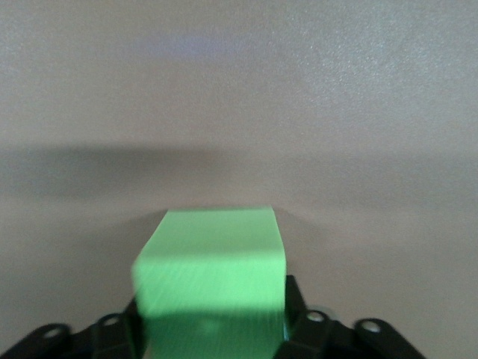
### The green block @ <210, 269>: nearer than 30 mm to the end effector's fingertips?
nope

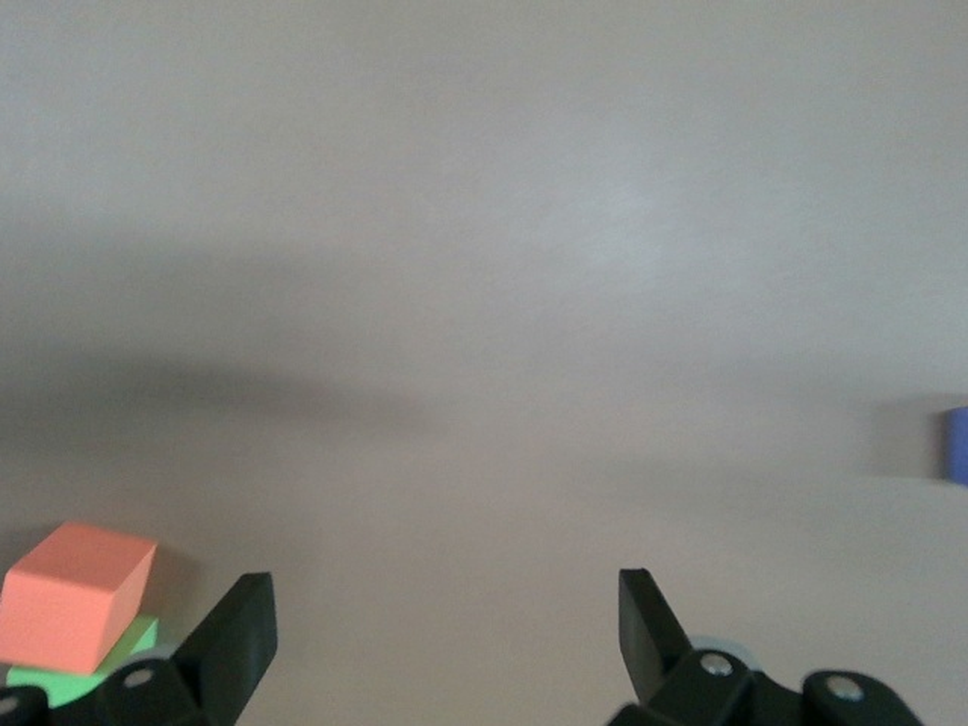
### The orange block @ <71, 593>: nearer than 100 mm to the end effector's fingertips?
nope

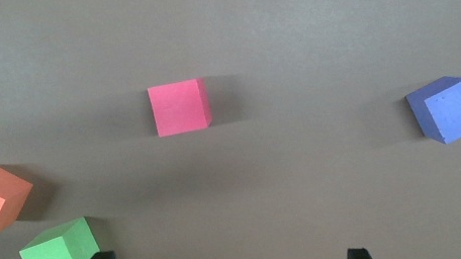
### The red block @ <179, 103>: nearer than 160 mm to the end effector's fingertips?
nope

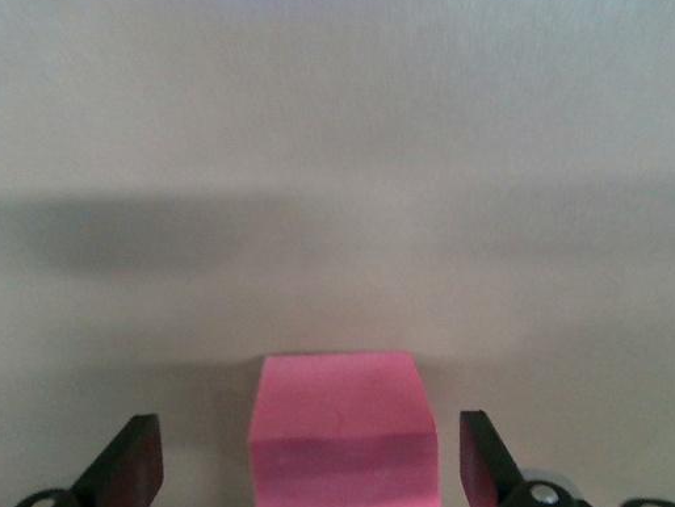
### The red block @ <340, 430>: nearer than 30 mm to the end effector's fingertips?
yep

